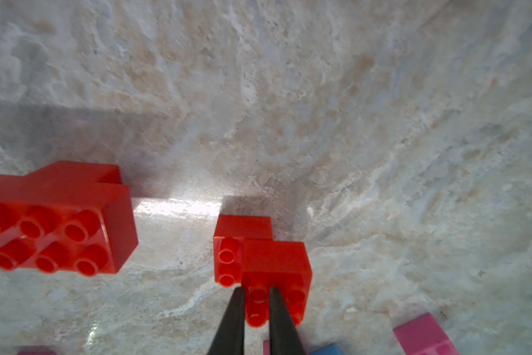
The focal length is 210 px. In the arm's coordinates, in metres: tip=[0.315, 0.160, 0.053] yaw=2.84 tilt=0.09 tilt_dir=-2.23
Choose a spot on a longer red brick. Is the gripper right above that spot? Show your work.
Longer red brick: pixel (53, 231)
Where the gripper would land: (262, 298)
Error right in the picture ≈ -0.083 m
Error up in the picture ≈ 0.034 m
Picture right, in the arm's axes = (cos(yaw), sin(yaw)) = (cos(2.84), sin(2.84)) = (-0.955, 0.297)
Picture up, in the arm's axes = (-sin(yaw), cos(yaw)) = (-0.297, -0.955)
Move = error right × picture right + error up × picture up = -0.083 × (-0.955, 0.297) + 0.034 × (-0.297, -0.955) = (0.069, -0.057) m
Target = tip + move = (0.315, 0.160) + (0.069, -0.057) = (0.384, 0.103) m
Length of the move = √(0.069² + (-0.057)²) = 0.089 m
Lined up (within 0.02 m)? 0.089 ≥ 0.02, so no
